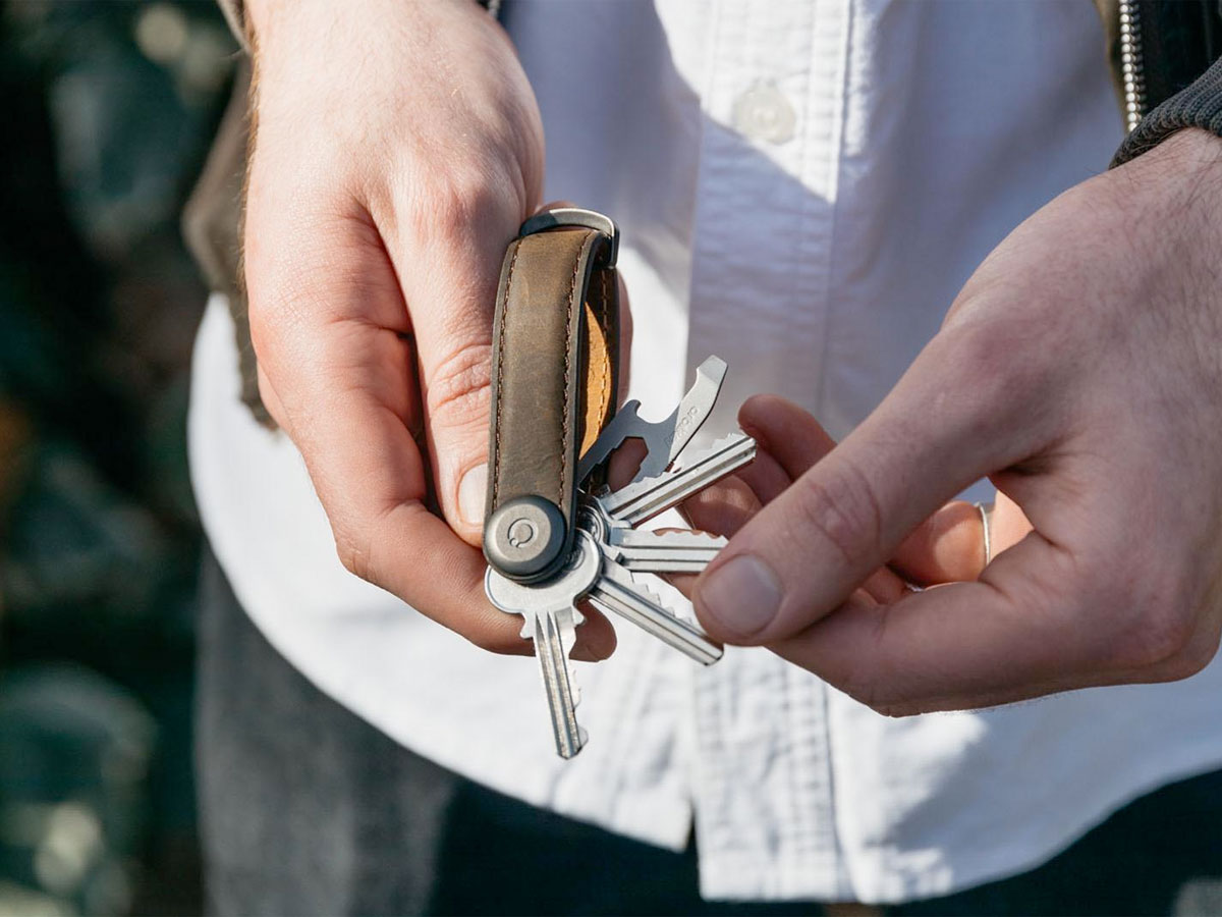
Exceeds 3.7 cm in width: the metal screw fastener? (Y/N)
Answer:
N
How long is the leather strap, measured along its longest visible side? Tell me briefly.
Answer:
Maybe 9.0 cm.
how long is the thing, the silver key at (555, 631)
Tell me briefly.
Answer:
It's 5.3 cm long.
